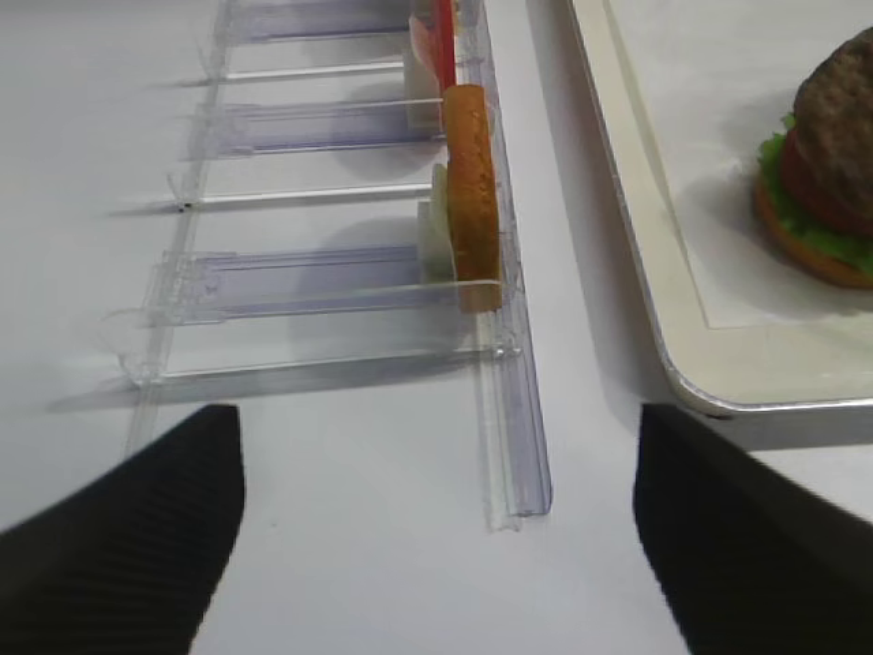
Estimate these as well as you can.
quick check: the patty at pixel (835, 101) left or right of the tool tip
Options: right | left
right

How far is the patty at pixel (835, 101) beyond where the jaws currently end, along the gripper axis?
Options: 23.9 centimetres | 12.1 centimetres
23.9 centimetres

Based on the hand-eye camera, up or down to aim at the patty at pixel (835, 101)?
Options: up | down
up

